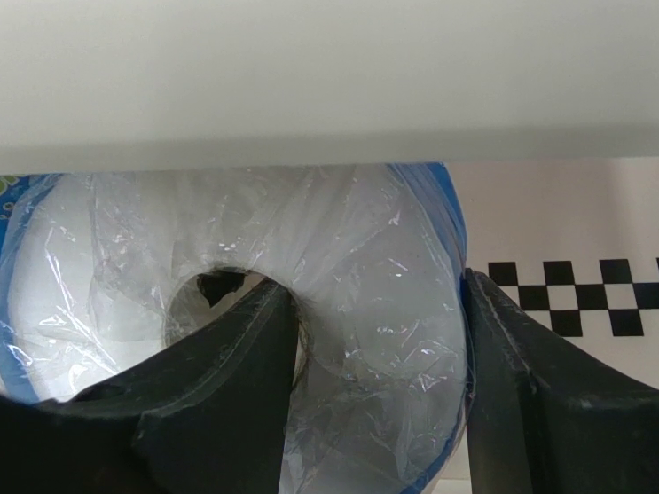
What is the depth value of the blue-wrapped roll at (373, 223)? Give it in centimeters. The blue-wrapped roll at (373, 223) lies at roughly 12.0 centimeters from the camera.
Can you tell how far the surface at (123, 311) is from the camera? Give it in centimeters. The range from the camera to the surface at (123, 311) is 13.6 centimeters.
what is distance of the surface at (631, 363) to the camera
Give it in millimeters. The surface at (631, 363) sits 220 millimeters from the camera.
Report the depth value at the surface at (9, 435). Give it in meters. The z-distance from the camera to the surface at (9, 435) is 0.044 meters.
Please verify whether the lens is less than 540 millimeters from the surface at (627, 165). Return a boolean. true
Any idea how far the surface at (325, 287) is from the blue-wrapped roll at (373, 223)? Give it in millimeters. Going straight from the surface at (325, 287) to the blue-wrapped roll at (373, 223) covers 18 millimeters.
